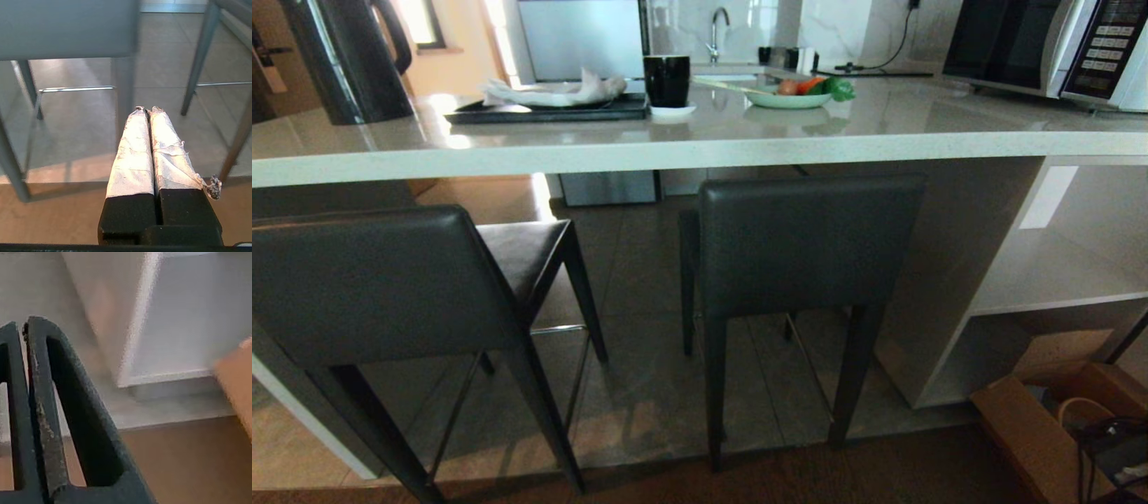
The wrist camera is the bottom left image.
What is the distance between the camera and point (135,367) (cm)? Answer in a sentence. Answer: Point (135,367) appears at a camera distance of 85.9 centimeters.
Pick the nearer of point (144,277) and point (153,413). Answer in a sentence. Answer: Of point (144,277) and point (153,413), the camera is closer to point (144,277).
What's the depth of point (192,347) in this frame (cm)? Answer in a sentence. Answer: In camera coordinates, point (192,347) has a depth of 91.6 centimeters.
